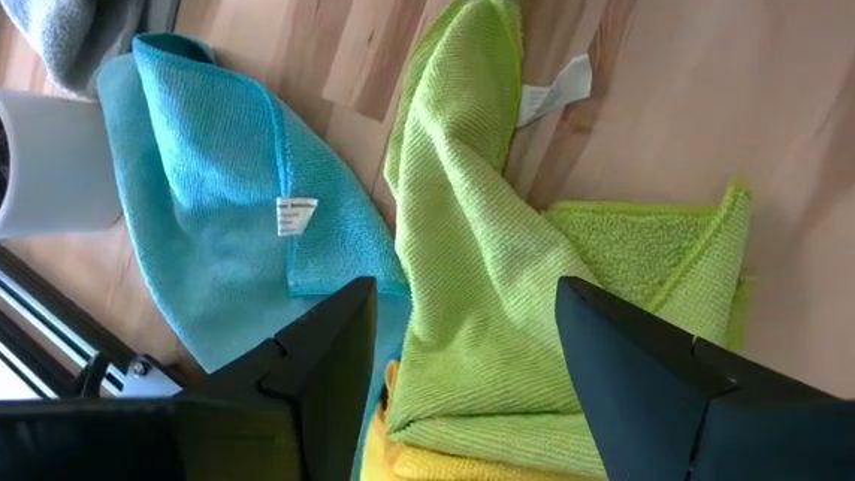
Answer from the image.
Question: To keep the part of the white plant pot near <17, 168> in view, which half of the photo should you cover, the right or left?
Answer: right

Question: Suppose the light blue microfibre towel near <232, 227> gets flicked horizontally so it crosses the whole picture before leaving. Does it go left or right?
Answer: right

